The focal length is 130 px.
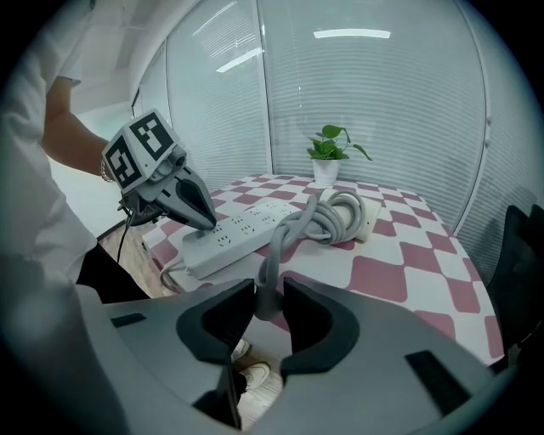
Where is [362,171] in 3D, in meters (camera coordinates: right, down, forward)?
(0.403, -0.194, 0.489)

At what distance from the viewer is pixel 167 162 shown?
0.469ft

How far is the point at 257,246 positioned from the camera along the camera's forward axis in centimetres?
20.1

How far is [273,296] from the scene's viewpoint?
0.09 meters

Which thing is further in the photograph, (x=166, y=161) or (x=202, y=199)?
(x=202, y=199)

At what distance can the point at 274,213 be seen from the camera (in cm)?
24.7

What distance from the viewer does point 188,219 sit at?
175 mm

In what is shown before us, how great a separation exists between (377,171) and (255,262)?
0.61 m

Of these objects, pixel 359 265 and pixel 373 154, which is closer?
pixel 359 265

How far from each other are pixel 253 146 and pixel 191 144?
0.66 m

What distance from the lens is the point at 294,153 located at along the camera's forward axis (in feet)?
2.00

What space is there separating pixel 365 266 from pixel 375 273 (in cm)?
1.7

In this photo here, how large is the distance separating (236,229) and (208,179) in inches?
39.95

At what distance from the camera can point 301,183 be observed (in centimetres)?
48.7

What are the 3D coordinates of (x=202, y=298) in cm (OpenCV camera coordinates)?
(-4.2, 5.1, 6.4)

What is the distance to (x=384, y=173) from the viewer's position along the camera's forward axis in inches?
17.35

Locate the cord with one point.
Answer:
[289,234]

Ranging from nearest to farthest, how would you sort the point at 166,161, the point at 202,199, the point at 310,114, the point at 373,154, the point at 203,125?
the point at 166,161 < the point at 202,199 < the point at 373,154 < the point at 310,114 < the point at 203,125
